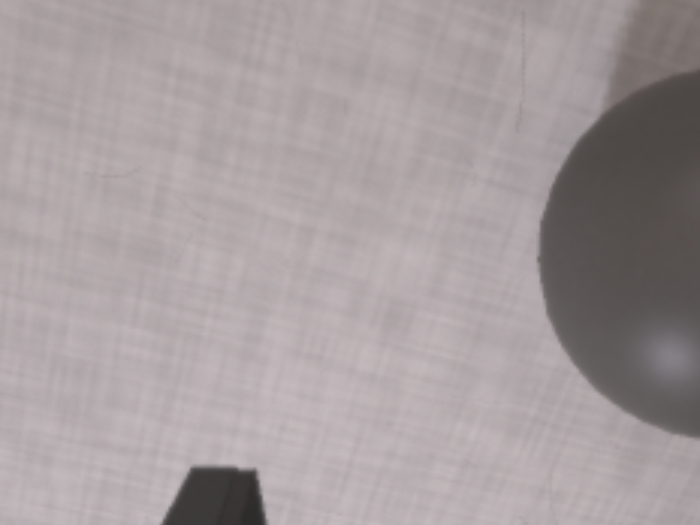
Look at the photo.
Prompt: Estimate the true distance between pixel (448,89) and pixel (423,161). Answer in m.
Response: approx. 0.014 m

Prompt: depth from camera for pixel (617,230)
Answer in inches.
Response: approx. 5.3 in

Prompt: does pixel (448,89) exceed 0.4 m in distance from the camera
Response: no

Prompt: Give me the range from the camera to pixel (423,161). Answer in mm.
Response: approx. 181 mm

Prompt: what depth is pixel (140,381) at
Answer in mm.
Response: approx. 208 mm

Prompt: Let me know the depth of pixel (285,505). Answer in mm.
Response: approx. 220 mm

